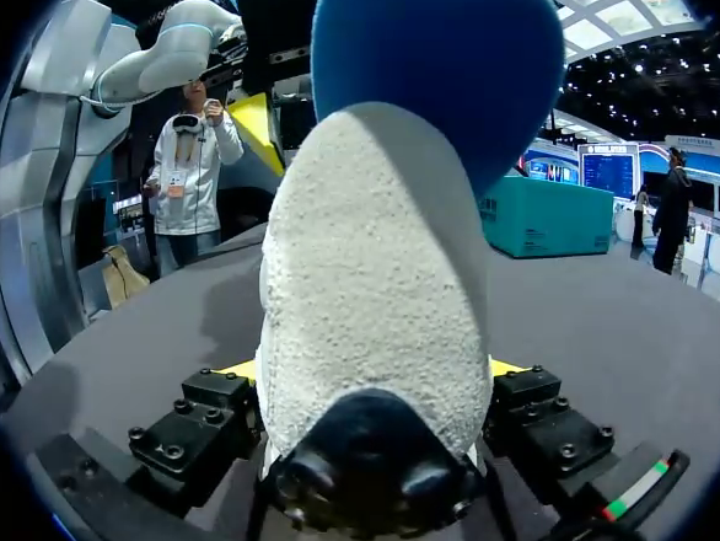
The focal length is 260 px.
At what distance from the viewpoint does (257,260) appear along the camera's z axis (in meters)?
0.448

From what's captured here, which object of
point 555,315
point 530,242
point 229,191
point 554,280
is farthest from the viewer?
point 229,191

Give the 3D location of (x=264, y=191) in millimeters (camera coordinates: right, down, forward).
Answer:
(-981, -803, 2459)

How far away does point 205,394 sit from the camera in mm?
67

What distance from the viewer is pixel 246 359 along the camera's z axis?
176 mm

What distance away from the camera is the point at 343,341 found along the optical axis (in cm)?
5.4

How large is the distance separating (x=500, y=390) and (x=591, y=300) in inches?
10.78

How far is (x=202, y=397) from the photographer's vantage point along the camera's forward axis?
0.218ft

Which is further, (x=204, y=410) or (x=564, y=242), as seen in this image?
(x=564, y=242)

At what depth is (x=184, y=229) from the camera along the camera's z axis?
44.82 inches

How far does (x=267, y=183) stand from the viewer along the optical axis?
2439 millimetres

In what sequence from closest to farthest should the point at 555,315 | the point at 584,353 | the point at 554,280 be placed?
the point at 584,353 < the point at 555,315 < the point at 554,280

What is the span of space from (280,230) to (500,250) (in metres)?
0.472

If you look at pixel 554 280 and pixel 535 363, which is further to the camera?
pixel 554 280

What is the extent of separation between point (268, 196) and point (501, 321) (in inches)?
103.66

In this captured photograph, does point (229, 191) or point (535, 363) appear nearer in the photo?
point (535, 363)

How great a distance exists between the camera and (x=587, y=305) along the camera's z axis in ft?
0.687

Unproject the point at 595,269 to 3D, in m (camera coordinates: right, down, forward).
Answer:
(0.398, 0.003, 0.307)

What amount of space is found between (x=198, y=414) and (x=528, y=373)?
4.32 inches

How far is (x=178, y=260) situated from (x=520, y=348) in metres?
1.477

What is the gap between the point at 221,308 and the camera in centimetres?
26.2

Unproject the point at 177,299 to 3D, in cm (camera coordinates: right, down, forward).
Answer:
(-24.2, 3.9, 28.2)

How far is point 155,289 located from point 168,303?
8.5 cm
